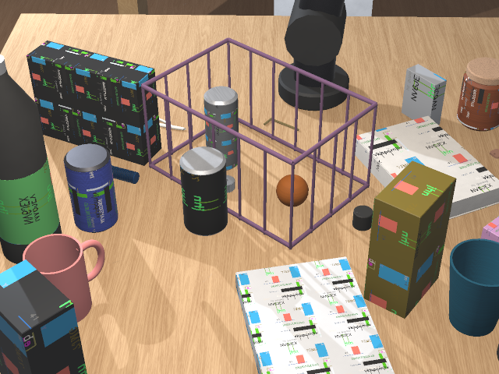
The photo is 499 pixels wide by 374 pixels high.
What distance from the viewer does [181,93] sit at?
157.7 centimetres

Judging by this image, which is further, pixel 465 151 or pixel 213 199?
pixel 465 151

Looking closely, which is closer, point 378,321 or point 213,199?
point 378,321

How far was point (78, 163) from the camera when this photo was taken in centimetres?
121.0

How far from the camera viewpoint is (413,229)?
1043 millimetres

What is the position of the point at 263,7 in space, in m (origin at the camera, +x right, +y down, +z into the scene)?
(0.054, -0.712, 3.390)

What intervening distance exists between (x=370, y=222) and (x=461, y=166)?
0.19 metres

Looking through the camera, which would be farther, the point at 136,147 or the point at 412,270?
the point at 136,147

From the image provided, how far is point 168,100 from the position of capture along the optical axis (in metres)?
1.27

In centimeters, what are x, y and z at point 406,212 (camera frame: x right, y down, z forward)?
(19.0, 3.1, 103.6)

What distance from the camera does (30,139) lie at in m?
1.11

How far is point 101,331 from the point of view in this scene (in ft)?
3.69

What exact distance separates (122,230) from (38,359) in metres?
0.37

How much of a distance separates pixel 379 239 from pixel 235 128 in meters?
0.36

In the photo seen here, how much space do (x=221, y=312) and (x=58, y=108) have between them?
49.0 centimetres

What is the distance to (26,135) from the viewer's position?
1.10 meters

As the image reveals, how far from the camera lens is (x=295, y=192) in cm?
128.8
